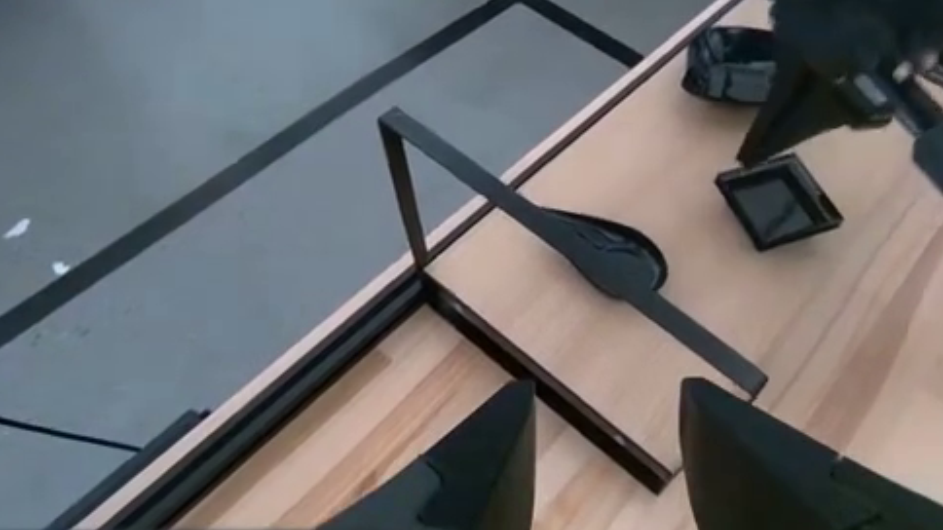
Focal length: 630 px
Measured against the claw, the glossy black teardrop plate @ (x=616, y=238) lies right.
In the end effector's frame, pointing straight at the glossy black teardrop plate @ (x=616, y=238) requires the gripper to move down.
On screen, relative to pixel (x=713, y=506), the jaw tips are higher.
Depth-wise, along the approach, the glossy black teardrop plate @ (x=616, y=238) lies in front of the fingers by 0.30 m.
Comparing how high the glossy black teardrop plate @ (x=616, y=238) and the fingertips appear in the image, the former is higher.
